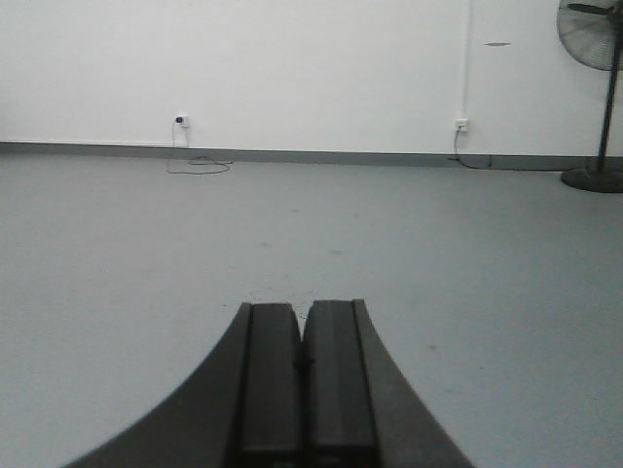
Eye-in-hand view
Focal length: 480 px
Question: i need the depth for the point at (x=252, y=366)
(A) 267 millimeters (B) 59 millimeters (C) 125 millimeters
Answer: C

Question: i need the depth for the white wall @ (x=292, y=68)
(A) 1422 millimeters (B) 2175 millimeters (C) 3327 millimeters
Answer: C

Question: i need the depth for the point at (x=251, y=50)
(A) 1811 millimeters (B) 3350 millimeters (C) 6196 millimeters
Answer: B

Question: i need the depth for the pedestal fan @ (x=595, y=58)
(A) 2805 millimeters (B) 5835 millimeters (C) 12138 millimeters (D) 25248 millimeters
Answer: A

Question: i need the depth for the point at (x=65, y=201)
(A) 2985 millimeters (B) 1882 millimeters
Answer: A

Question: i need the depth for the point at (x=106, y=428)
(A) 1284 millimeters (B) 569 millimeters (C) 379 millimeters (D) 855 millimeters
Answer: A

